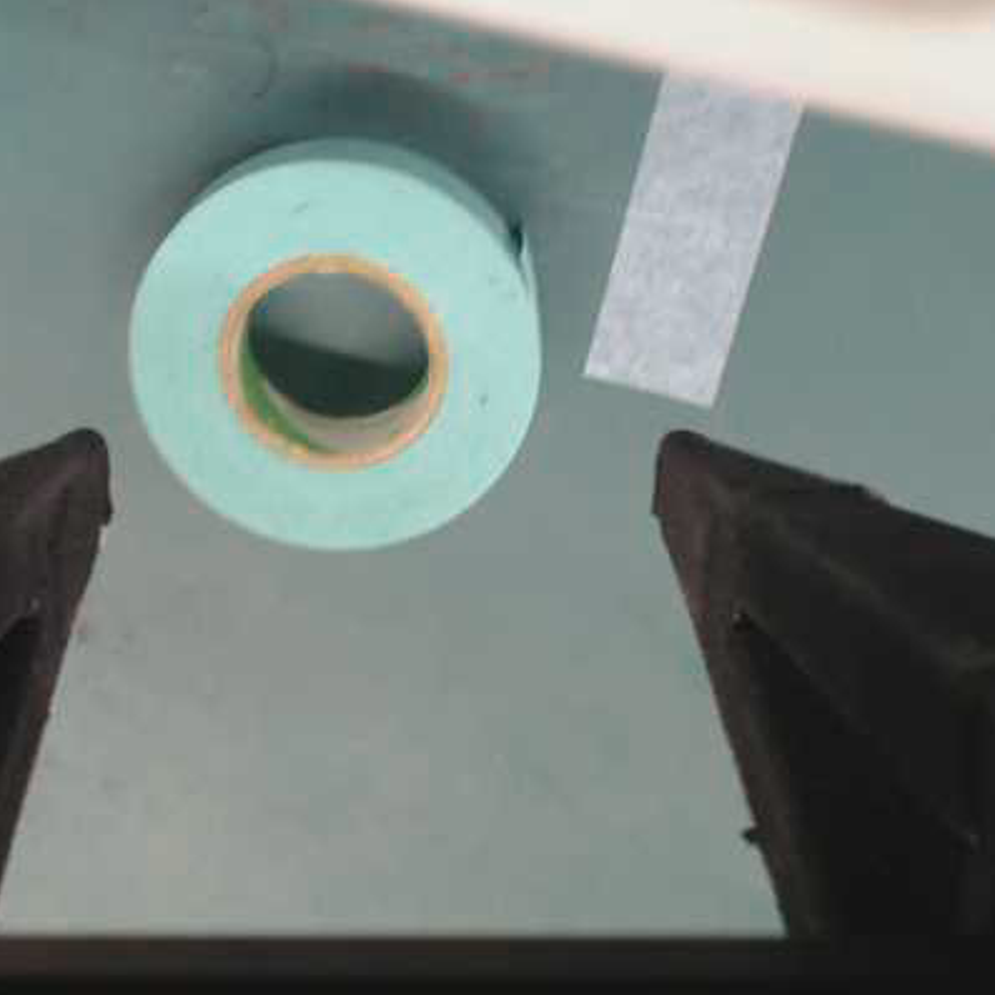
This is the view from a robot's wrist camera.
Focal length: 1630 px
Give the depth of the tape at (334, 206) relative to the camera. Use cm. Digits only. -> 19.9
Does the tape at (334, 206) fit in 8 cm of space side to side? -> yes
